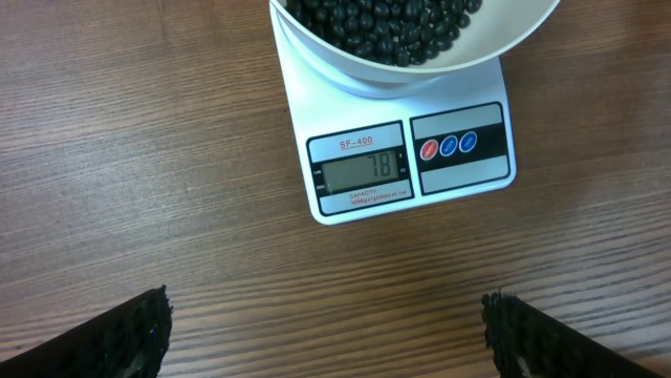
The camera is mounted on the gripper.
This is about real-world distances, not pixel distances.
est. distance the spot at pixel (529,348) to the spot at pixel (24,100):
33 cm
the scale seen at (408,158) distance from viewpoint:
24 cm
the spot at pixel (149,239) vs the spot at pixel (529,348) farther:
The spot at pixel (149,239)
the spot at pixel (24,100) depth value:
24 cm
